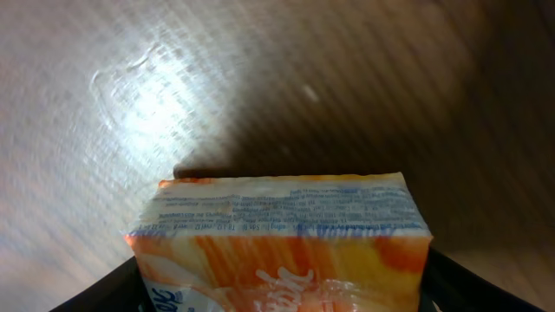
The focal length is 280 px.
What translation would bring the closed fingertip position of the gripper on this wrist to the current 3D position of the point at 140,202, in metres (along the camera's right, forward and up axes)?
(-0.048, 0.006, 0.018)

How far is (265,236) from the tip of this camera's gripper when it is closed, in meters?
0.037

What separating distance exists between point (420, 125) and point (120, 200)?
0.102 metres

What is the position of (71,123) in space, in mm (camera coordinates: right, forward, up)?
(-65, 89, 10)

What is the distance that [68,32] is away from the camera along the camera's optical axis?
0.076 m

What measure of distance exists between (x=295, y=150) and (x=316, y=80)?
0.071ft

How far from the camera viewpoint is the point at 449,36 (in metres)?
0.067

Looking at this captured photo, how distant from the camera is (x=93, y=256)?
0.117 m

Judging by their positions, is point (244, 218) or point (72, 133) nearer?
point (244, 218)

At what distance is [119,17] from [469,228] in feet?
0.399

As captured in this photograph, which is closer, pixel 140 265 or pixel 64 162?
pixel 140 265

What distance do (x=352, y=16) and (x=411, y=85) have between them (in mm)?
23

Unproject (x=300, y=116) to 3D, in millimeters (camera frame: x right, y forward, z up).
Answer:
(7, 80, 11)

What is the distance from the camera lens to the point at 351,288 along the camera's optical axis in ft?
0.212

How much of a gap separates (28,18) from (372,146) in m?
0.101

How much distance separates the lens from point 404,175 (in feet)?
0.278

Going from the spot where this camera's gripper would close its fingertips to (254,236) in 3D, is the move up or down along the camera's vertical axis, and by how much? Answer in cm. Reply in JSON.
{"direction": "up", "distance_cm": 1.7}

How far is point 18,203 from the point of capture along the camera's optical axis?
0.351 feet

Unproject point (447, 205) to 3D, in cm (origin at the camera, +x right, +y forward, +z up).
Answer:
(5.5, 8.8, -1.6)

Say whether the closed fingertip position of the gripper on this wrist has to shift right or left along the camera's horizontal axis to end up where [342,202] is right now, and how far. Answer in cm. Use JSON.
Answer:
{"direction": "right", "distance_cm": 1.7}

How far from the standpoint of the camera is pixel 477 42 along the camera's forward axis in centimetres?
6.7

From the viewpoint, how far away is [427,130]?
78 millimetres

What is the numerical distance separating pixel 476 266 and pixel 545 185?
0.115 ft

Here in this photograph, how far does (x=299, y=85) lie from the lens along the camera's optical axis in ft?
0.250

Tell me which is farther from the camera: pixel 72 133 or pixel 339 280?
pixel 72 133
